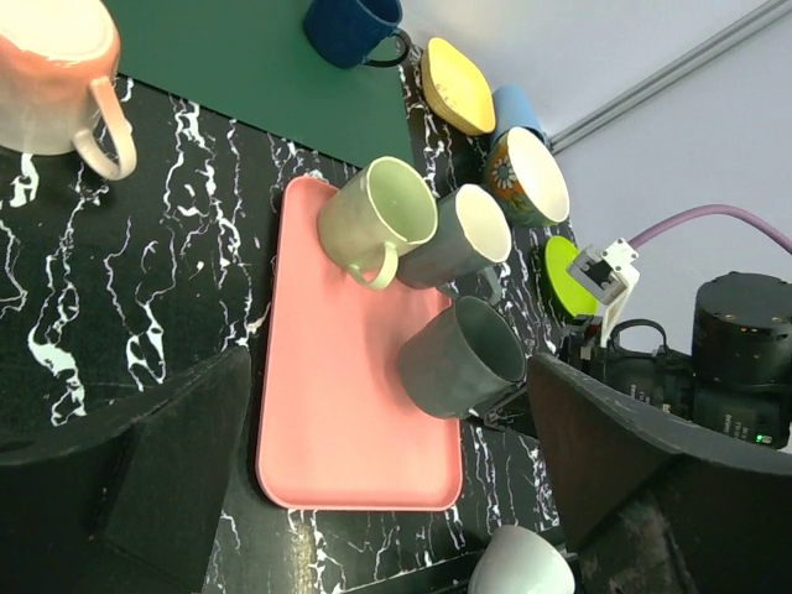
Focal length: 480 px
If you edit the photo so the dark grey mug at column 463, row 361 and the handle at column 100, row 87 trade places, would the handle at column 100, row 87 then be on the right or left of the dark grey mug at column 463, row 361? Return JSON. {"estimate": "right"}
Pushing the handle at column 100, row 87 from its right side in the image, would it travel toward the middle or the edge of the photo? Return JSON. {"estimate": "the edge"}
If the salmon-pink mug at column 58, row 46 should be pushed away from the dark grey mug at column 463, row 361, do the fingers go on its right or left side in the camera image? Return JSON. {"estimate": "right"}
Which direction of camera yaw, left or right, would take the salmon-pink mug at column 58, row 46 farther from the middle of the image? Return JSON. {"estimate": "right"}
